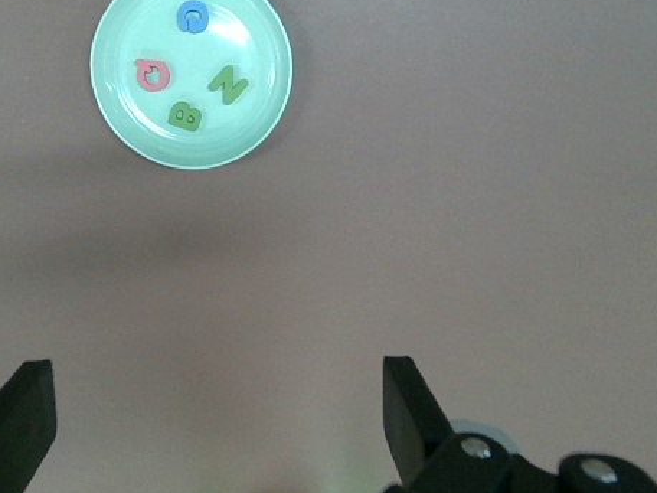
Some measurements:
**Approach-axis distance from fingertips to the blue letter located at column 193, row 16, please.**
approximately 16.3 inches

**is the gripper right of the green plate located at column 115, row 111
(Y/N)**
Y

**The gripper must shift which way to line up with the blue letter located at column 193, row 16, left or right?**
left

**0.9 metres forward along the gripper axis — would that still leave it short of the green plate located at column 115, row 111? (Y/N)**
N

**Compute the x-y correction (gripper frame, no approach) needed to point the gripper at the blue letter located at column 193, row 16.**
1.8 inches to the left; 6.3 inches up

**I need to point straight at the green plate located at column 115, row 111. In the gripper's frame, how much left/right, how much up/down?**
4.9 inches to the left; 2.6 inches up

